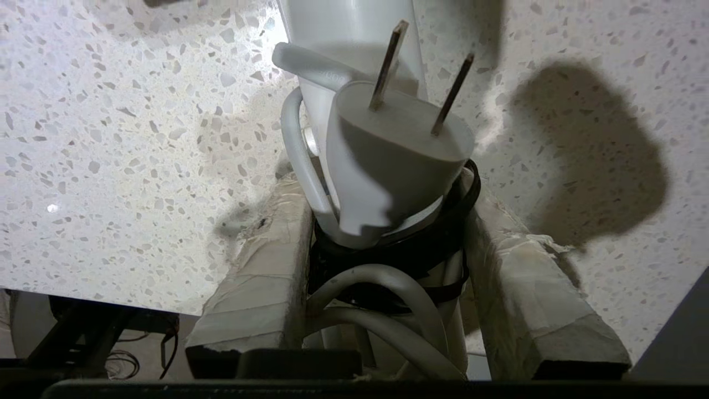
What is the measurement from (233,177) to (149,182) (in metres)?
0.037

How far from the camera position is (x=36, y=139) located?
14.4 centimetres

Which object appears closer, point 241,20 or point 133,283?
point 241,20

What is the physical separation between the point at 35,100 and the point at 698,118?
0.895ft

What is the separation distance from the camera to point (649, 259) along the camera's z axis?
17.8 cm

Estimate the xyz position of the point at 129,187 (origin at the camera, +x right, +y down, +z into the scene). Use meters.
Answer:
(-0.098, -0.006, 0.153)

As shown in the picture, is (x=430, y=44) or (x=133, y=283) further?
(x=133, y=283)

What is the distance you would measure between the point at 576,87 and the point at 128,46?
17.6 centimetres

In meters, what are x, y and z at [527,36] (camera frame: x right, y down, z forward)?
(0.065, -0.062, 0.132)

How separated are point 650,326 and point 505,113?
159 mm

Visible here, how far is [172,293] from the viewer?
0.176m

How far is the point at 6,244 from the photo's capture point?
162mm

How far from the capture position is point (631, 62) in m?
0.138

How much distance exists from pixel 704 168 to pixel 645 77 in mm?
58

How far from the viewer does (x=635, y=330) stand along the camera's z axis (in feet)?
0.654

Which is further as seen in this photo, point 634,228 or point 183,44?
point 634,228

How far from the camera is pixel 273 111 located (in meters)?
0.142

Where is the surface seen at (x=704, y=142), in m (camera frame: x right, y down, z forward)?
(0.153, -0.025, 0.153)

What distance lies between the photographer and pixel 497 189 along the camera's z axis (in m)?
0.160

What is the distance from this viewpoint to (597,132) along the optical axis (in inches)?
5.94

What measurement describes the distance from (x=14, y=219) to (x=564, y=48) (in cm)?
24.5
